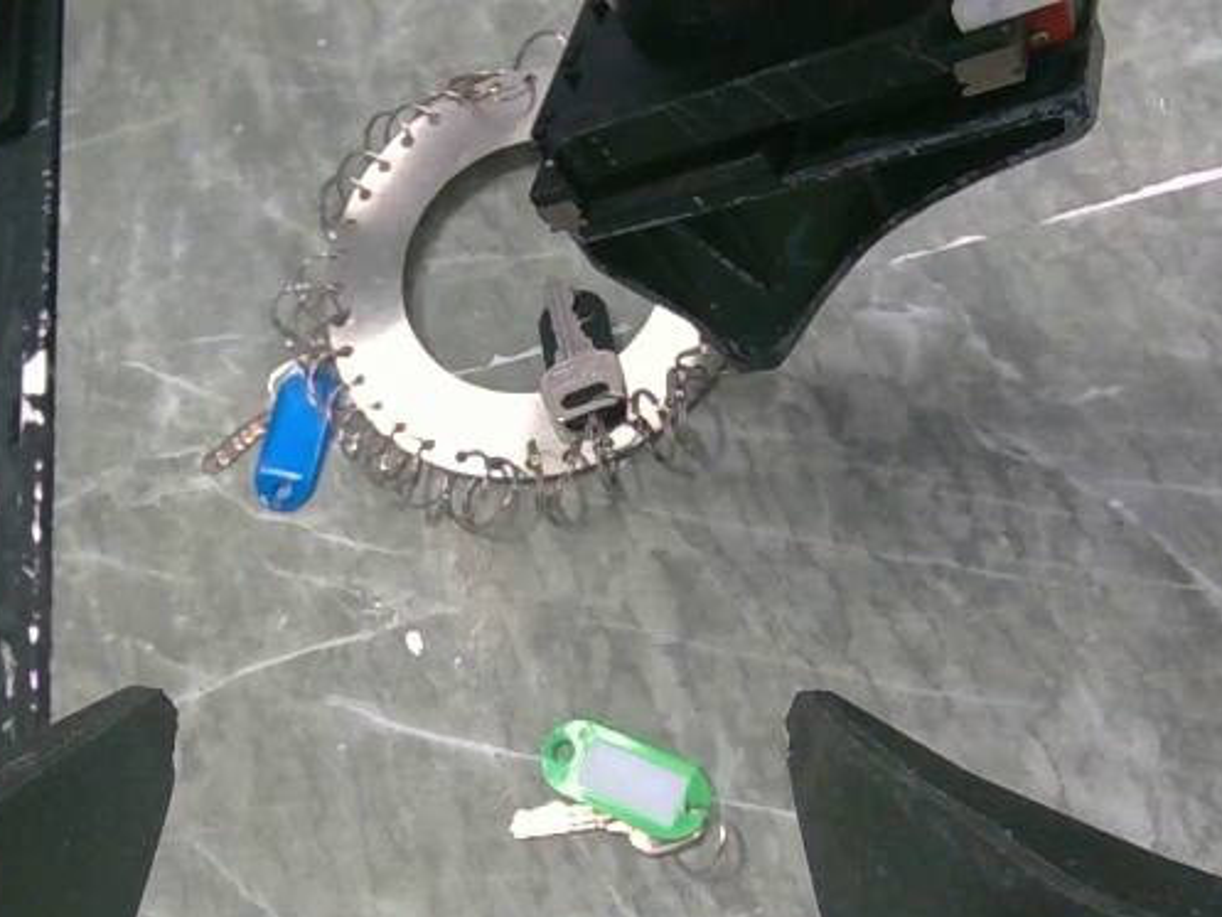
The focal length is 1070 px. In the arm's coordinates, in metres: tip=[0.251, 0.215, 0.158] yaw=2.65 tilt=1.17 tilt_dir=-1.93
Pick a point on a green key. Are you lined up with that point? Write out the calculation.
Green key: pixel (630, 787)
Spot straight below the gripper: (661, 800)
Offset right in the picture ~ -0.009 m
Offset up in the picture ~ 0.003 m
Picture right, in the arm's axes = (cos(yaw), sin(yaw)) = (cos(2.65), sin(2.65)) = (-0.882, 0.472)
Picture up, in the arm's axes = (-sin(yaw), cos(yaw)) = (-0.472, -0.882)
Move = offset right * picture right + offset up * picture up = -0.009 * (-0.882, 0.472) + 0.003 * (-0.472, -0.882) = (0.007, -0.007) m
Goal = tip + move = (0.251, 0.215) + (0.007, -0.007) = (0.258, 0.208) m
Length of the move = sqrt(0.007**2 + (-0.007)**2) = 0.010 m
Lined up (within 0.02 m)? 0.010 < 0.02, so yes
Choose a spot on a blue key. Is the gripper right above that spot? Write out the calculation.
Blue key: pixel (291, 448)
Spot straight below the gripper: (661, 800)
Offset right in the picture ~ -0.116 m
Offset up in the picture ~ 0.115 m
Picture right, in the arm's axes = (cos(yaw), sin(yaw)) = (cos(2.65), sin(2.65)) = (-0.882, 0.472)
Picture up, in the arm's axes = (-sin(yaw), cos(yaw)) = (-0.472, -0.882)
Move = offset right * picture right + offset up * picture up = -0.116 * (-0.882, 0.472) + 0.115 * (-0.472, -0.882) = (0.048, -0.156) m
Goal = tip + move = (0.251, 0.215) + (0.048, -0.156) = (0.299, 0.059) m
Length of the move = sqrt(0.048**2 + (-0.156)**2) = 0.163 m
Lined up (within 0.02 m)? 0.163 >= 0.02, so no
